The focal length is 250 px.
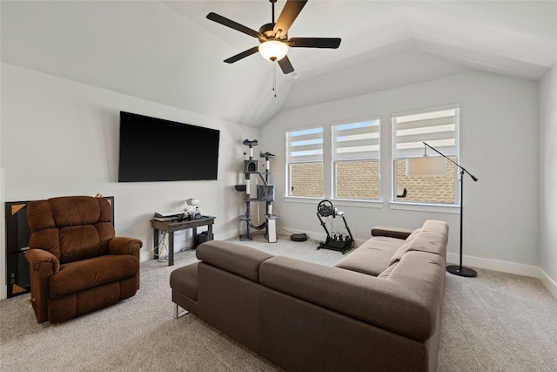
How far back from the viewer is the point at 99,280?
7.68ft

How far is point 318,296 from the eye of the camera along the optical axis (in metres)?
1.29

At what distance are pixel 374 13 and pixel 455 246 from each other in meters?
3.50

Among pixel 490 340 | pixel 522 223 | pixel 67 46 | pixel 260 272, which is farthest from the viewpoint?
pixel 522 223

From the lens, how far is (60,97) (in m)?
3.12

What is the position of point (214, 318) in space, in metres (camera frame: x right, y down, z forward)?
(-0.49, 1.00, 1.86)

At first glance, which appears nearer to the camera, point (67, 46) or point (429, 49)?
point (67, 46)

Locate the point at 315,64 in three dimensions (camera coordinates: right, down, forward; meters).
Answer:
(0.64, -2.10, 4.25)

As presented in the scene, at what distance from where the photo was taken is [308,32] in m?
3.22

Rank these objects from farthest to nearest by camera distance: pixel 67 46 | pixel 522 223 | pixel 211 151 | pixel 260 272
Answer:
pixel 211 151
pixel 522 223
pixel 67 46
pixel 260 272

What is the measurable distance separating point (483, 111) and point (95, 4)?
16.6 feet

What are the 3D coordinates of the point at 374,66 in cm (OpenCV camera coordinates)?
(162, -200, 412)

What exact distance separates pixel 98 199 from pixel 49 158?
0.80 metres

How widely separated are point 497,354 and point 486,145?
9.36 feet

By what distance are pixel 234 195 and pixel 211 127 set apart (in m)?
1.54

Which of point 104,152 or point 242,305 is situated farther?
point 104,152

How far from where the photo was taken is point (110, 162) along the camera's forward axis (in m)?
3.59

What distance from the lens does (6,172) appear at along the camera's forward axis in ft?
9.00

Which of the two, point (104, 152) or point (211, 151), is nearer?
point (104, 152)

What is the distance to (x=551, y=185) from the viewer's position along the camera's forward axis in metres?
2.84

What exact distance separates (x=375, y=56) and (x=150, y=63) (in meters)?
3.39

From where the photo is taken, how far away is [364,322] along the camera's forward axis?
117 centimetres

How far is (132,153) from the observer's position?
12.2 ft
